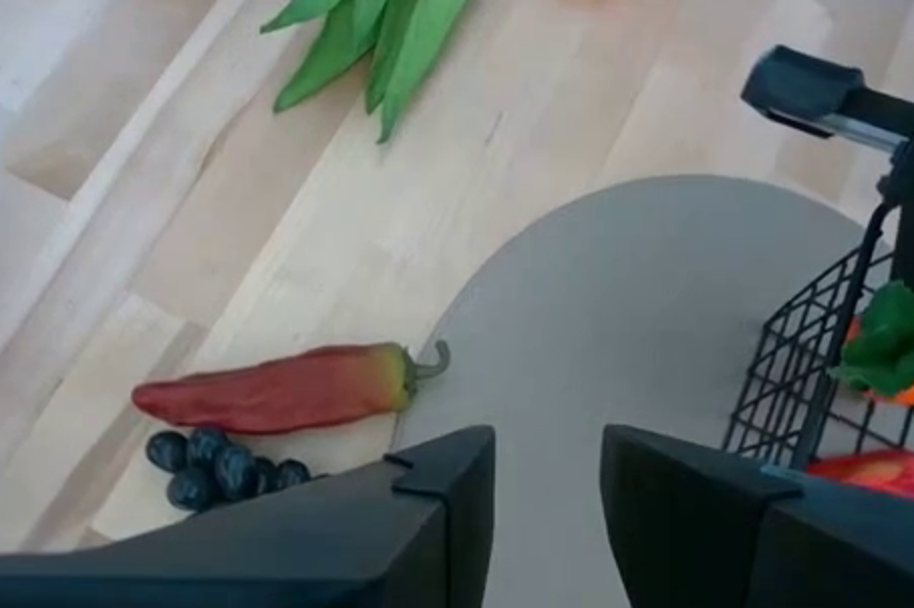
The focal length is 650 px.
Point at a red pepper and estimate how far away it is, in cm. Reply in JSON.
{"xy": [339, 383], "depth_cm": 30.4}
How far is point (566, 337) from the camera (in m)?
0.359
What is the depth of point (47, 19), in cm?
34.2
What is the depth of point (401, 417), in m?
0.334
